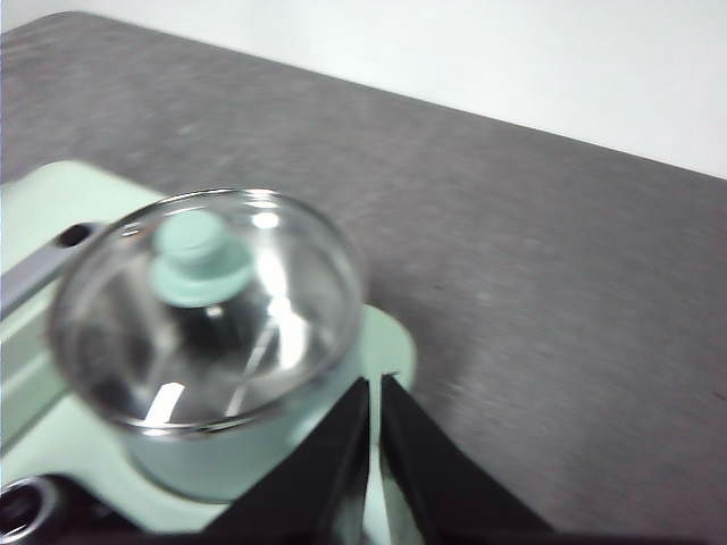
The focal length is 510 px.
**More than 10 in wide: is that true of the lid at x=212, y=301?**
No.

